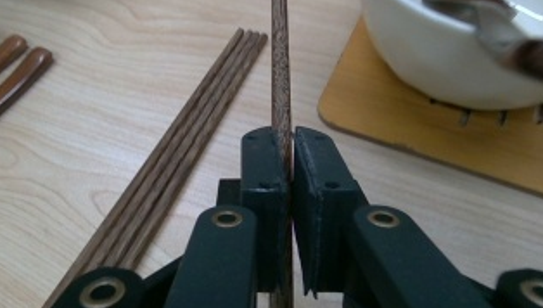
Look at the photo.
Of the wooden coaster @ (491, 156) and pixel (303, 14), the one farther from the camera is pixel (303, 14).
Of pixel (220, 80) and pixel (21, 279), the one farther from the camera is pixel (220, 80).
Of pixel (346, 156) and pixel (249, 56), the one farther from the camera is pixel (249, 56).
